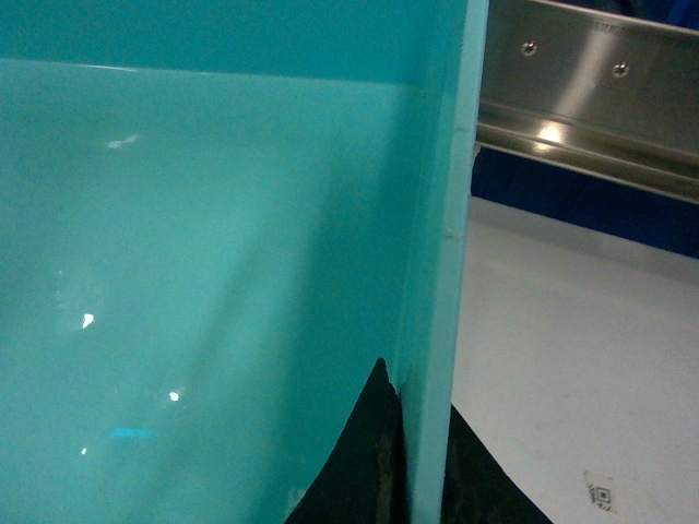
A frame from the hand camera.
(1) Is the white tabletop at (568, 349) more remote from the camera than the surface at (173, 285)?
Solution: Yes
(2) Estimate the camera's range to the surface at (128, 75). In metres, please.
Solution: Depth: 0.202 metres.
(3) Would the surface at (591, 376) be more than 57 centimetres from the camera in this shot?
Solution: No
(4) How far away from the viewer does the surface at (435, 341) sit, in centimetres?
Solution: The camera is 7.3 centimetres from the surface at (435, 341).
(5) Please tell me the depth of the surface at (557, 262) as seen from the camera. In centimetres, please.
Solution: That's 38.1 centimetres.
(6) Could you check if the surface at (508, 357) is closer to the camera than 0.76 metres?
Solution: Yes
